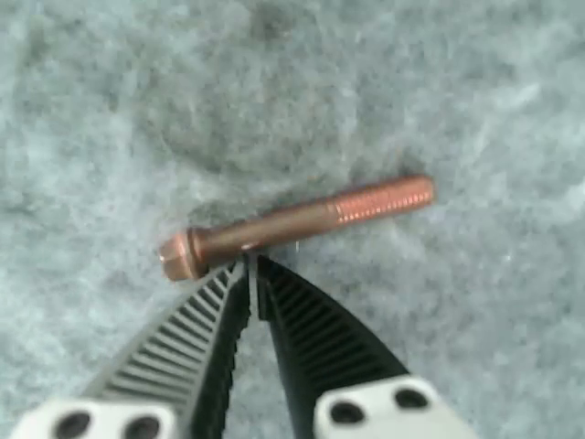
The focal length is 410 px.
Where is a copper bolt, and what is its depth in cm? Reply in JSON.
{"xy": [293, 222], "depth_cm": 12.2}
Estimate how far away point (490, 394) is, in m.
0.149
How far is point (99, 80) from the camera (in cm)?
11.3
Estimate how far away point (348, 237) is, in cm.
13.1
